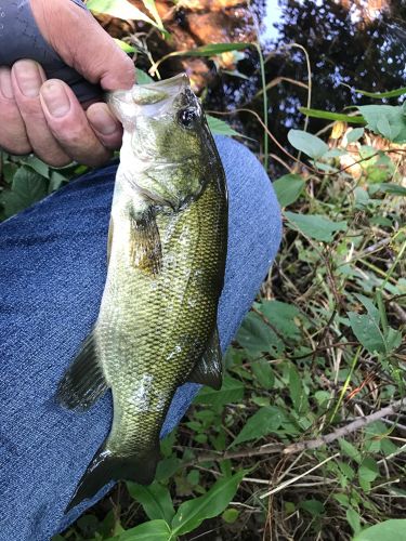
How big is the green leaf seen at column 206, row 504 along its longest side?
9.0cm
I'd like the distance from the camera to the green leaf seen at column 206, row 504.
70.0cm
